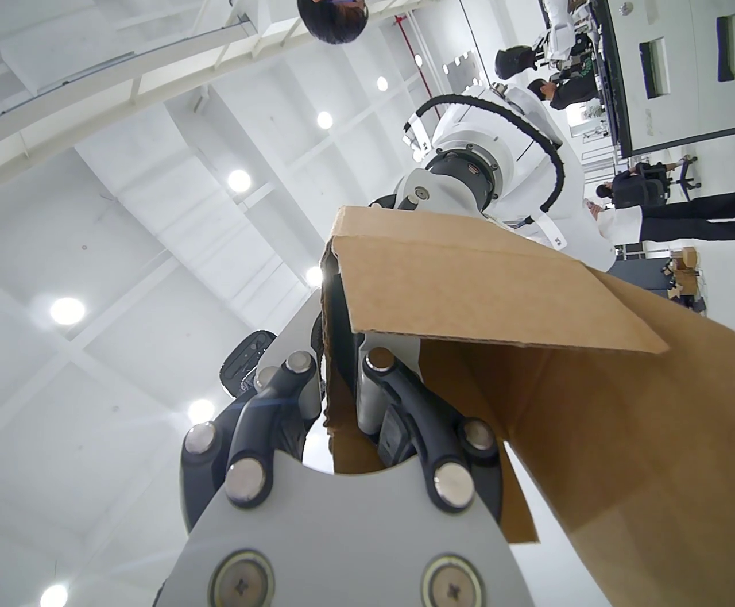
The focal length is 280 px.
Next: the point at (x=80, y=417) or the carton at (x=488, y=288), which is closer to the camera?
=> carton at (x=488, y=288)
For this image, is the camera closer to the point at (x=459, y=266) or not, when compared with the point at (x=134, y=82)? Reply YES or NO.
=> YES.
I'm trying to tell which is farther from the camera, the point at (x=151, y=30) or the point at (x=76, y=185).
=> point at (x=151, y=30)
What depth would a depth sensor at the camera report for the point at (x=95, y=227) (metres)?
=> 3.23
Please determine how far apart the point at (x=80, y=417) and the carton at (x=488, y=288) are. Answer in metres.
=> 4.65
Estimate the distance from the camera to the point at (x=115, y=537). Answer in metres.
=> 3.22
